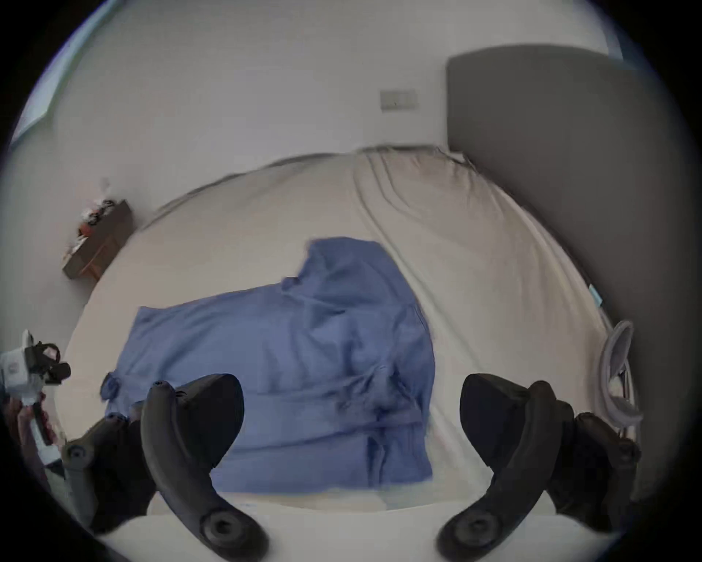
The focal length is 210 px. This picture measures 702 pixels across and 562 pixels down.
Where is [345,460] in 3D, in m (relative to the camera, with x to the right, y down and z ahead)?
(-0.006, 0.204, 0.179)

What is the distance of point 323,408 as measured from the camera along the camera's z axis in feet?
0.74

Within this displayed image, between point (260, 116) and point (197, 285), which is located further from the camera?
point (260, 116)

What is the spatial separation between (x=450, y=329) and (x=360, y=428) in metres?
0.18

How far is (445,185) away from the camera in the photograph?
56.9 centimetres

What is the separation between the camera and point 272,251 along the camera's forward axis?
1.432ft

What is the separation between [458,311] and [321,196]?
1.613ft

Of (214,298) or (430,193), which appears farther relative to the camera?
(430,193)

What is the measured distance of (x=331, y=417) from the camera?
0.708ft

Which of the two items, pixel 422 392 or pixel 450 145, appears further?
pixel 450 145

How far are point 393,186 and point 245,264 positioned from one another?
46.9 cm

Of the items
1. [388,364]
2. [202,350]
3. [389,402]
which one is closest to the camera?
[389,402]

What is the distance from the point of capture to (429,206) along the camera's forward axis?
487mm

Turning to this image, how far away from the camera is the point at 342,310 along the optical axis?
0.32 metres

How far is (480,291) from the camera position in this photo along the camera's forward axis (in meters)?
0.31

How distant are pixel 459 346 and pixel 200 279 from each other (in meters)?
0.54

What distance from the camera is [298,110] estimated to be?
75.1 centimetres

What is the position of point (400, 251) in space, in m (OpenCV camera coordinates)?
(0.096, -0.057, 0.388)

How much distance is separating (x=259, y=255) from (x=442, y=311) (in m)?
0.39

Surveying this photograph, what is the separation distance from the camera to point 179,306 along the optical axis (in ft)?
1.19

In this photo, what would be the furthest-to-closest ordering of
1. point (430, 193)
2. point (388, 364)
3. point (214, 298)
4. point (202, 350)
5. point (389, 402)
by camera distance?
1. point (430, 193)
2. point (214, 298)
3. point (202, 350)
4. point (388, 364)
5. point (389, 402)

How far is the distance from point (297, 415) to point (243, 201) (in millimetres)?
730

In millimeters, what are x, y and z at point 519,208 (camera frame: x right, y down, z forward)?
(489, -212, 452)
